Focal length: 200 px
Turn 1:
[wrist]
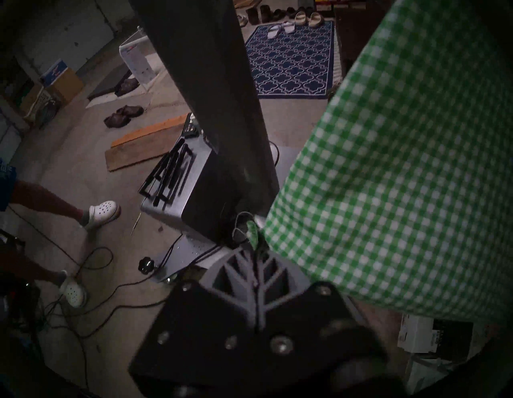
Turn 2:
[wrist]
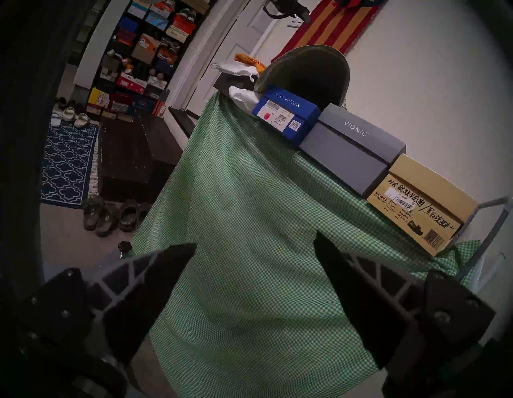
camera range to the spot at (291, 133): 1.4 ft
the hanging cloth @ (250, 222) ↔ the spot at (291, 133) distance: 0.8 ft
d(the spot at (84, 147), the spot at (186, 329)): 5.1 ft
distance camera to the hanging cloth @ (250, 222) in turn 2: 1.6 ft
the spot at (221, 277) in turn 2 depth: 1.7 ft
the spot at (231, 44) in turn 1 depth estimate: 0.8 ft
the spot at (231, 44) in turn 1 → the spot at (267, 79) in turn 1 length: 3.8 ft
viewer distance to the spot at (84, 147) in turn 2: 4.4 ft
